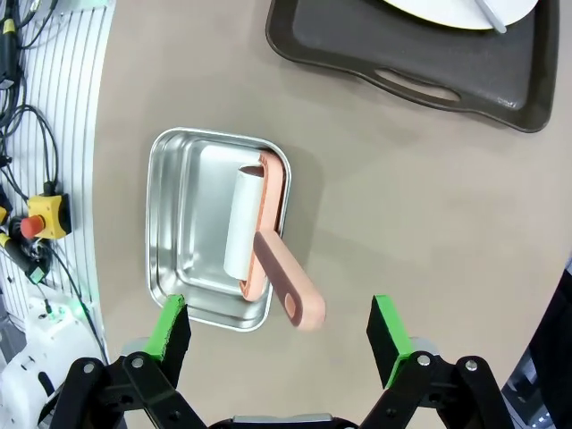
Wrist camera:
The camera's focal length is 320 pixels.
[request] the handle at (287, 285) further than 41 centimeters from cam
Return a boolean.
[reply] false
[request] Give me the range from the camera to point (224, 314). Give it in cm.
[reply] 31.7 centimeters
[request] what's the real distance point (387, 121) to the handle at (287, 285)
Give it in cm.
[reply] 18.7 centimeters
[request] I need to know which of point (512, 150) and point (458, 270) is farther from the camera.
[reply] point (458, 270)
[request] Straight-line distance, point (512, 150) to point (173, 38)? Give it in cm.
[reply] 37.1 centimeters
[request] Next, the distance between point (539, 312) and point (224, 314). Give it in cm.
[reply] 38.7 centimeters
